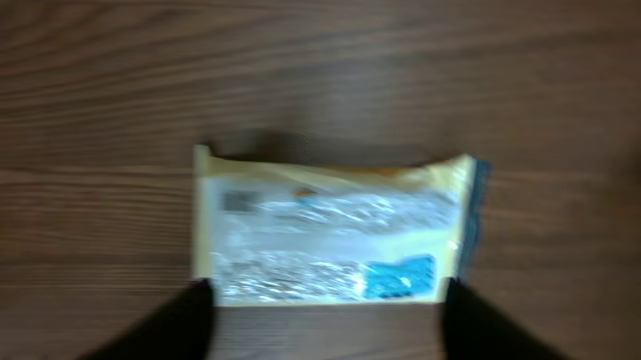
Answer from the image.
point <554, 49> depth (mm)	260
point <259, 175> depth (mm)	259
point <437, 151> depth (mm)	268
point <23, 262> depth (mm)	261
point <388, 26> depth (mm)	249
